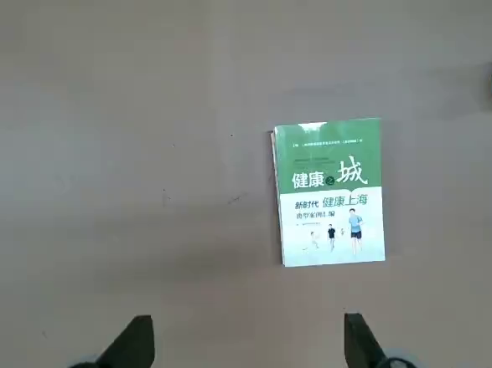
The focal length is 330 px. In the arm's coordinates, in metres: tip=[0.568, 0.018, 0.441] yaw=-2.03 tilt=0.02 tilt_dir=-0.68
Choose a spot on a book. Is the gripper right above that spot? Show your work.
Book: at (327, 162)
Where the gripper would land: (264, 208)
Gap right in the image ~ 0.105 m
Gap up in the image ~ 0.081 m
Image right, in the arm's axes = (cos(yaw), sin(yaw)) = (cos(-2.03), sin(-2.03)) = (-0.443, -0.896)
Image up, in the arm's axes = (-sin(yaw), cos(yaw)) = (0.896, -0.443)
Move = gap right * image right + gap up * image up = 0.105 * (-0.443, -0.896) + 0.081 * (0.896, -0.443) = (0.026, -0.130) m
New position = tip + move = (0.568, 0.018) + (0.026, -0.130) = (0.594, -0.112) m
Distance to move = sqrt(0.026**2 + (-0.130)**2) = 0.133 m
Lined up (within 0.02 m)? 0.133 >= 0.02, so no
